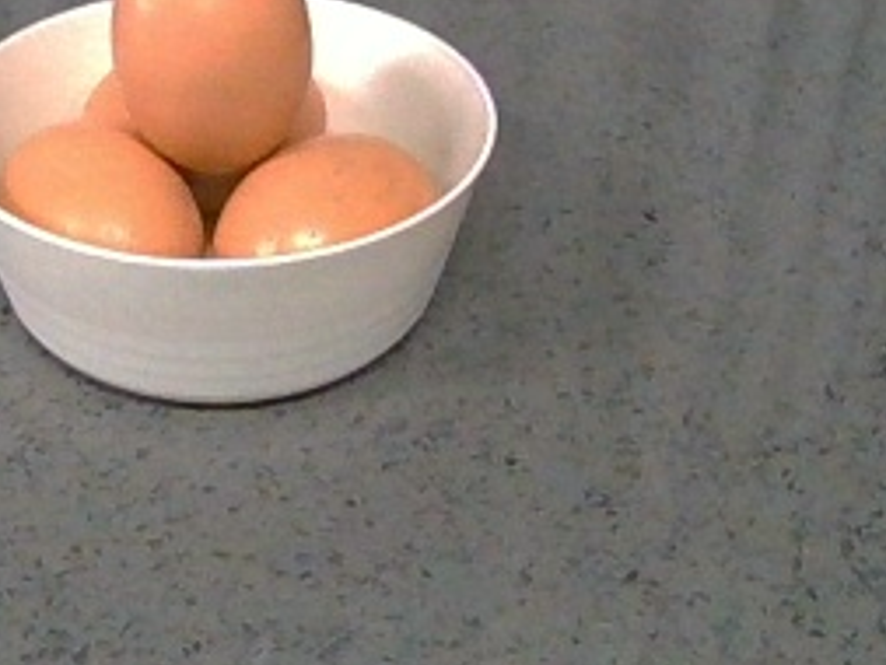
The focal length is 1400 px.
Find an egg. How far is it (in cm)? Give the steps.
Location: (211, 8)
Opposite edges: (113, 42), (309, 42)
Apparent size = 309 - 113 = 196 px
True size: about 4.1 cm
Depth = focal length * true size / apparent size = 1400 * 4.1 / 196 = 29.3 cm
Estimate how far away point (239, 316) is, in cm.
26.2
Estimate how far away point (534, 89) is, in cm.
41.0
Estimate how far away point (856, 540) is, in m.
0.26
